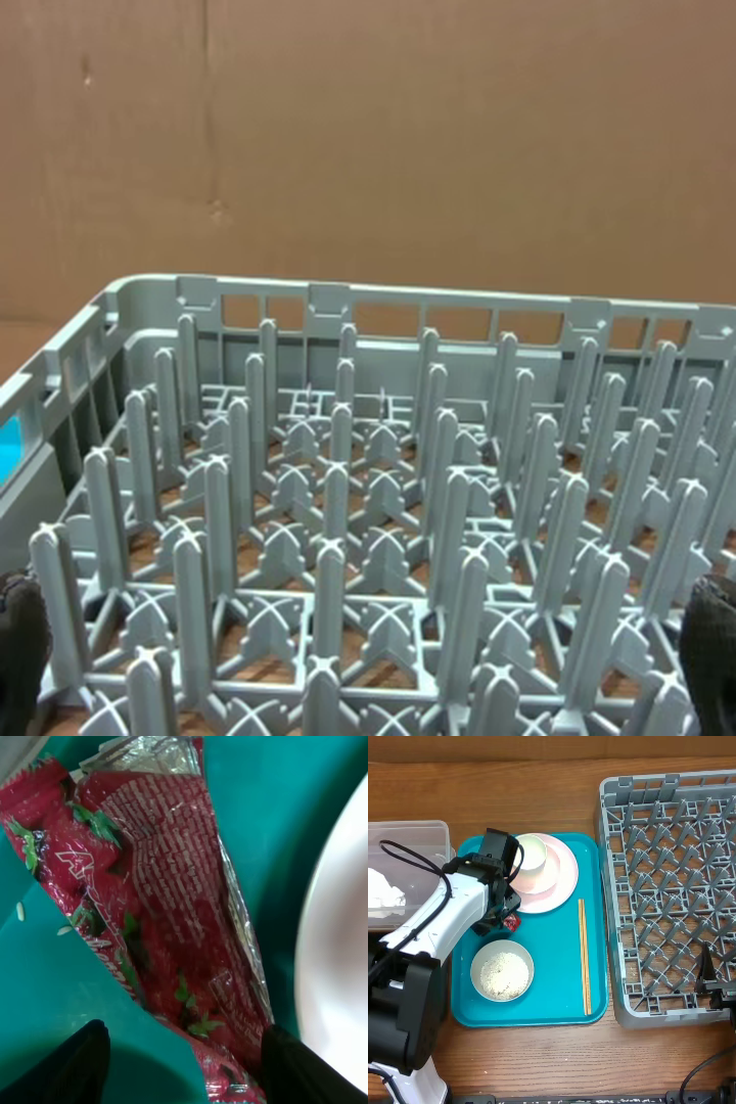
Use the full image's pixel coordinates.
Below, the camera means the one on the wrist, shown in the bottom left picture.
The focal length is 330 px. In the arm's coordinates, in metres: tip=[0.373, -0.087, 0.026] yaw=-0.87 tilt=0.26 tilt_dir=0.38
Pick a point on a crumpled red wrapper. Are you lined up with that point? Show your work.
Crumpled red wrapper: pixel (155, 889)
Going straight down, the gripper lands at: (183, 1037)
Error right in the picture ≈ -0.008 m
Error up in the picture ≈ 0.043 m
Picture right, in the arm's axes = (cos(yaw), sin(yaw)) = (cos(-0.87), sin(-0.87)) = (0.645, -0.764)
Picture up, in the arm's axes = (-sin(yaw), cos(yaw)) = (0.764, 0.645)
Move = error right × picture right + error up × picture up = -0.008 × (0.645, -0.764) + 0.043 × (0.764, 0.645) = (0.028, 0.034) m
New position = tip + move = (0.373, -0.087) + (0.028, 0.034) = (0.401, -0.053) m
Length of the move = √(0.028² + 0.034²) = 0.044 m
Lined up (within 0.02 m)? 0.044 ≥ 0.02, so no
